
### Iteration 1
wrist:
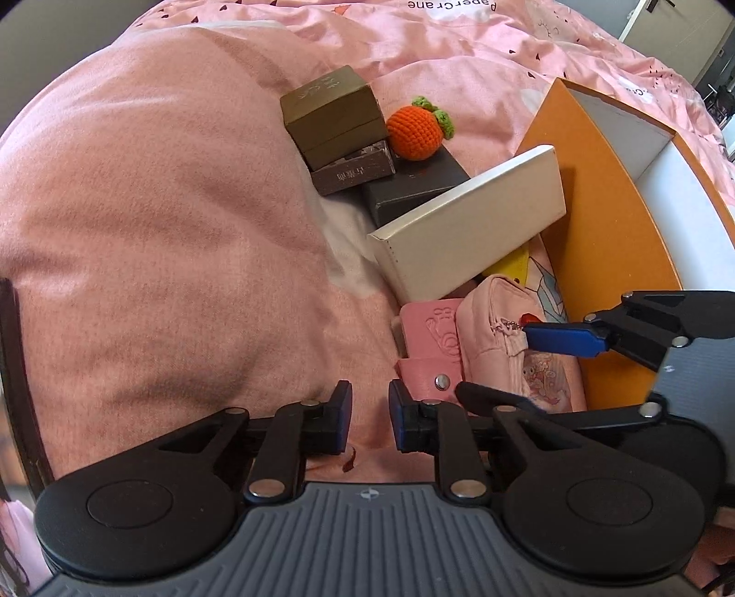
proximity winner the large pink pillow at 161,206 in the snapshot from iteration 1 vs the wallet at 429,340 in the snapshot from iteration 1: the large pink pillow
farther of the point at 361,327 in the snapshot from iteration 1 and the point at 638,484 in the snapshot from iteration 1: the point at 361,327 in the snapshot from iteration 1

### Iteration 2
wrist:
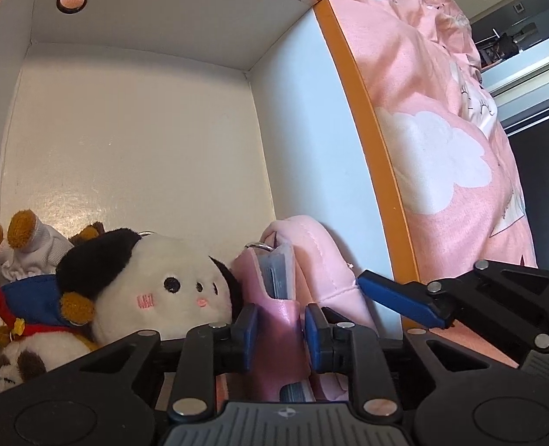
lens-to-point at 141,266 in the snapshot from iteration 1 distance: 0.085m
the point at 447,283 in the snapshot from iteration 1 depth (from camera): 0.216m
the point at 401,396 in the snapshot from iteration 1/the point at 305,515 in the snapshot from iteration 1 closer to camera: the point at 305,515 in the snapshot from iteration 1
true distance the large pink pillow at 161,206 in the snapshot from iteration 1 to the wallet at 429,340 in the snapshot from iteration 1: 0.160m
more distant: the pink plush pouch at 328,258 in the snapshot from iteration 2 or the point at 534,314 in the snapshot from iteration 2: the pink plush pouch at 328,258 in the snapshot from iteration 2
